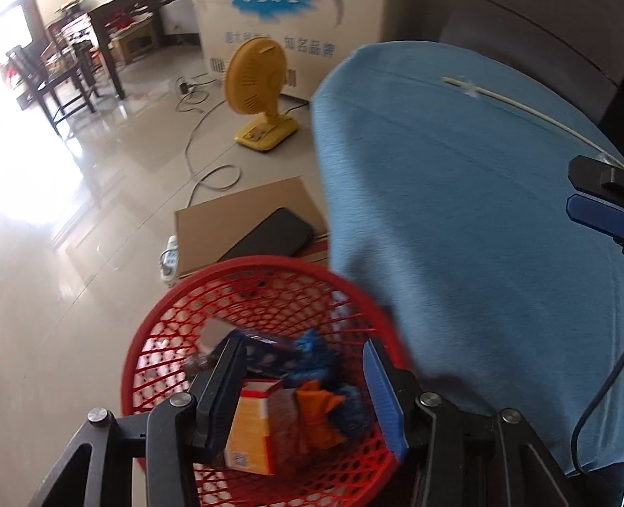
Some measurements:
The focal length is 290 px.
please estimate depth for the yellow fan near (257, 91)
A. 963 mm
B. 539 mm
A

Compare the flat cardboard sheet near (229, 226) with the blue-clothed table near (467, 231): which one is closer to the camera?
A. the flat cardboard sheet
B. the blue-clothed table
B

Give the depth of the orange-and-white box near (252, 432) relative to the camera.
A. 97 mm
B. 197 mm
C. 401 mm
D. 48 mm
B

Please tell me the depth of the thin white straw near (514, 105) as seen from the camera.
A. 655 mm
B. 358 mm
B

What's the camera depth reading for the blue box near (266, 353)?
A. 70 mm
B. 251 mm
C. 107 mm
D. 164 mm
B

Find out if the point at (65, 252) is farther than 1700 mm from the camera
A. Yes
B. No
B

